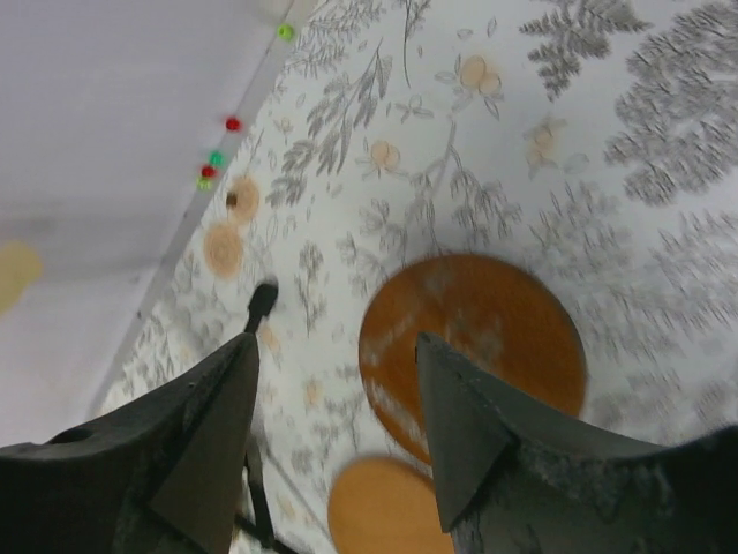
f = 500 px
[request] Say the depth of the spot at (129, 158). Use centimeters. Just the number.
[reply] 29.7
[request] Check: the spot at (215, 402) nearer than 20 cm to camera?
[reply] yes
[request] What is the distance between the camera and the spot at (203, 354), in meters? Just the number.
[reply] 0.356
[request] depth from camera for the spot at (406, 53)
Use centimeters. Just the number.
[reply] 24.1
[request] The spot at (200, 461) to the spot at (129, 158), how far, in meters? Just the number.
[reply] 0.262
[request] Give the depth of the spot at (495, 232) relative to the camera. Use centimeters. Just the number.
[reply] 22.7
